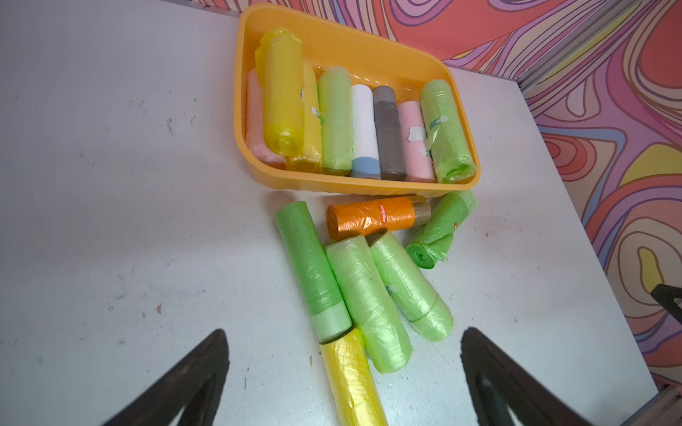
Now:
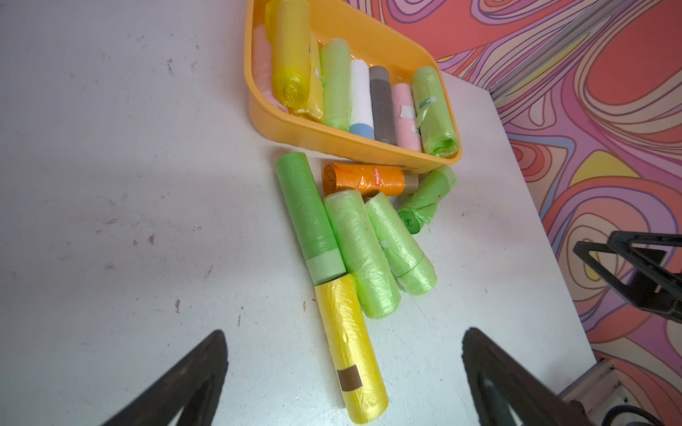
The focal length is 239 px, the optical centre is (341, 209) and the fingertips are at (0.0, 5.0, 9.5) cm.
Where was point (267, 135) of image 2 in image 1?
[266, 183]
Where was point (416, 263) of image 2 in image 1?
[429, 308]
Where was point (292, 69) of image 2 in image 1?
[281, 124]
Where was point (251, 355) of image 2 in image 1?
[258, 418]
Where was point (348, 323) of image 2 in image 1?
[353, 387]
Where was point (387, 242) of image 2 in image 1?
[396, 287]
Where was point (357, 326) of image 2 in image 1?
[363, 389]
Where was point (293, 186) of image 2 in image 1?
[293, 238]
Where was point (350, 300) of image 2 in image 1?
[355, 360]
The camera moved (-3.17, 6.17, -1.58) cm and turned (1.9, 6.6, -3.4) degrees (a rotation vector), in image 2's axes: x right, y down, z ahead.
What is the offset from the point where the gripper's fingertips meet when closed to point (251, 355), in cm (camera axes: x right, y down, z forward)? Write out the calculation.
Same point in image 1: (258, 418)
Lens distortion: small
With the camera's turn undone = (258, 418) rotated by (-1.9, -6.6, 3.4) degrees = (209, 437)
Shift in y = 437 − 355 = 82 px
Pixels from centre = 437 − 209 = 228 px
Depth = (focal length × move down − pixels from centre × move ahead) ÷ shift = (239 × 6.17 − 228 × (-1.58)) ÷ 82 = (1474.63 − (-360.24)) ÷ 82 = 1834.87 ÷ 82 = 22.4 cm
Right of the camera ≈ -8.5 cm
Down from the camera ≈ 12.9 cm
Offset = (right, down, depth) − fingertips = (-8.5, 12.9, 22.4) − (0.0, 5.0, 9.5) = (-8.5, 7.9, 12.9) cm
Is that point where the fingertips would close? no
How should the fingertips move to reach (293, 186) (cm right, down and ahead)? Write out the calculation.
Same point in image 1: (293, 238)
Lens distortion: small
With the camera's turn undone = (293, 238) rotated by (-1.9, -6.6, 3.4) degrees = (261, 243)
Shift in y = 243 − 186 = 57 px
Pixels from centre = 243 − 209 = 34 px
Depth = (focal length × move down − pixels from centre × move ahead) ÷ shift = (239 × 6.17 − 34 × (-1.58)) ÷ 57 = (1474.63 − (-53.72)) ÷ 57 = 1528.35 ÷ 57 = 26.8 cm
Right of the camera ≈ -5.4 cm
Down from the camera ≈ -2.4 cm
Offset = (right, down, depth) − fingertips = (-5.4, -2.4, 26.8) − (0.0, 5.0, 9.5) = (-5.4, -7.4, 17.3) cm
Is that point where the fingertips would close? no
